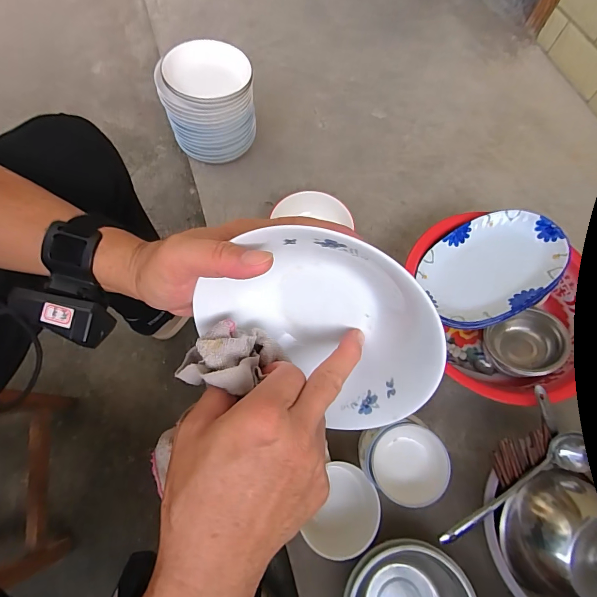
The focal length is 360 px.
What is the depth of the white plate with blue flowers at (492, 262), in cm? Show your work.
Opposite edges: (430, 299), (564, 232)
Actual size: about 27.3 cm
Size in the image = sqrt((564 - 430)^2 + (299 - 232)^2) = 150 px
Depth = focal length * actual size / size in the image = 360 * 27.3 / 150 = 65.5 cm
